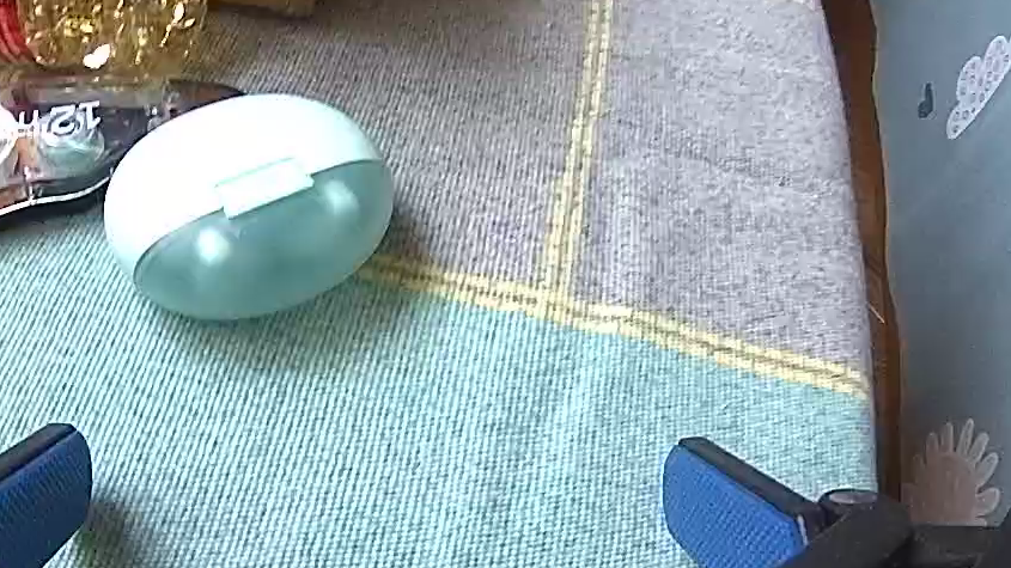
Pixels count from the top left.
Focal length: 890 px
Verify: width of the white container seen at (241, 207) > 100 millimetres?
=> No
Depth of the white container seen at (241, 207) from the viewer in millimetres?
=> Approx. 167 millimetres
